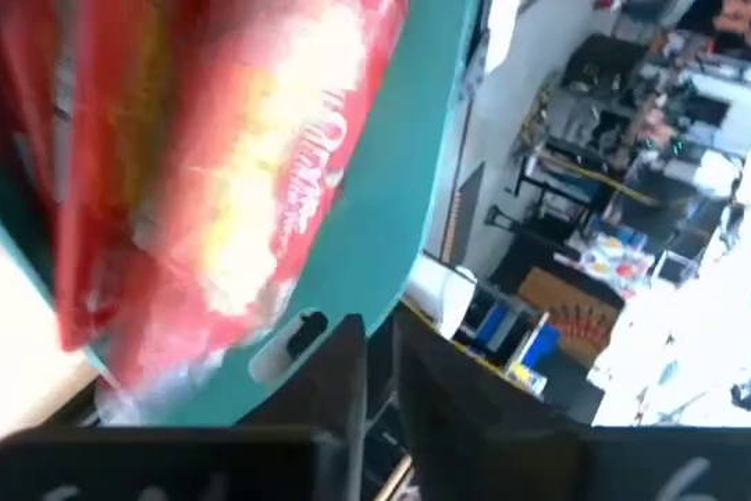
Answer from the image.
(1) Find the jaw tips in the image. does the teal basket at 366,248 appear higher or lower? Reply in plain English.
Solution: The teal basket at 366,248 is higher in the image.
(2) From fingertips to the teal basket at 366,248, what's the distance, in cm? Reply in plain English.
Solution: roughly 16.8 centimeters
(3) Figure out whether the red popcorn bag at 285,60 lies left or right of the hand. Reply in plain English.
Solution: It's left for the red popcorn bag at 285,60.
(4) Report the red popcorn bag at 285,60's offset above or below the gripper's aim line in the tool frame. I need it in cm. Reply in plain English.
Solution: Moving 6.2 centimeters up aligns it.
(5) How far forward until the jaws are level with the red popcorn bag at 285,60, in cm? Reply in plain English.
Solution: Something like 5.2 centimeters.
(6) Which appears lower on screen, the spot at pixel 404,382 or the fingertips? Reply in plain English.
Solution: In the camera image, the spot at pixel 404,382 appears lower than the fingertips.
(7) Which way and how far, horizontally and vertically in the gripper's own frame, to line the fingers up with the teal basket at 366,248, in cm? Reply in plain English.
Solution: It's 0.5 centimeters right and 3.9 centimeters down.
